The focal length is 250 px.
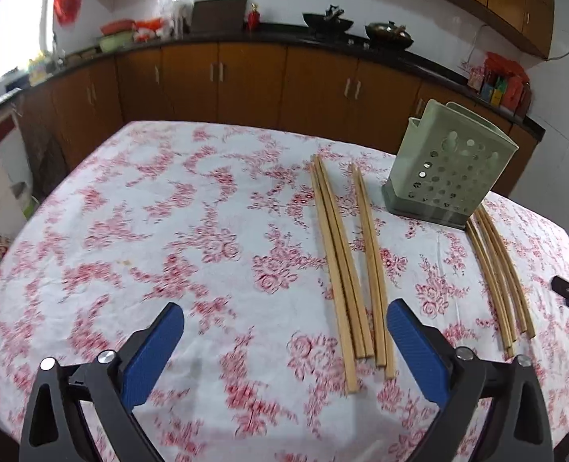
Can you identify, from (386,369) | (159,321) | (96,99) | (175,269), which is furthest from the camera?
(96,99)

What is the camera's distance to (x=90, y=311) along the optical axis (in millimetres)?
142

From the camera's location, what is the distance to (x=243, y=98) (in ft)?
4.062

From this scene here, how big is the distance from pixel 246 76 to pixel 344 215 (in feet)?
4.058

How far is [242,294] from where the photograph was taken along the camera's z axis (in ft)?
0.585

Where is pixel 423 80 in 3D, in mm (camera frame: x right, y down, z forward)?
(757, -825, 1007)

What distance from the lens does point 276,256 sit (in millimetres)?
207

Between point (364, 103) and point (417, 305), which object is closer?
point (417, 305)

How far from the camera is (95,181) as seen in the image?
0.795 ft

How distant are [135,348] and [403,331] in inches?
4.26

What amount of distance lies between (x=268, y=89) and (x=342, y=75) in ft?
1.326

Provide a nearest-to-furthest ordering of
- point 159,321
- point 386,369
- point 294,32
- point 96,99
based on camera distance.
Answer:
point 159,321 → point 386,369 → point 96,99 → point 294,32

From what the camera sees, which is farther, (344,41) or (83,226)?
(344,41)

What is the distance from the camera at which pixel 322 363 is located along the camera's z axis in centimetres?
14.8

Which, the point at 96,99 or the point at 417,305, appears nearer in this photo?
the point at 417,305

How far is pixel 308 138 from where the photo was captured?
0.364m

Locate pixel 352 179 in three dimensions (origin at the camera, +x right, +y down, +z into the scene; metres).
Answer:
(0.087, -0.066, 0.305)

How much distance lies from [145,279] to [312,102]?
131.3 centimetres

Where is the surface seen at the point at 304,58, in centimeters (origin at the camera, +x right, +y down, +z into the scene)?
(9.9, -88.9, 104.3)

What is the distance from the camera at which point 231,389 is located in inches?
5.07

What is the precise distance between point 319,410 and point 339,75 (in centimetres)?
136.5

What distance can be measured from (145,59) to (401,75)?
4.824 feet

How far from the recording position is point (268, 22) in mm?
1267
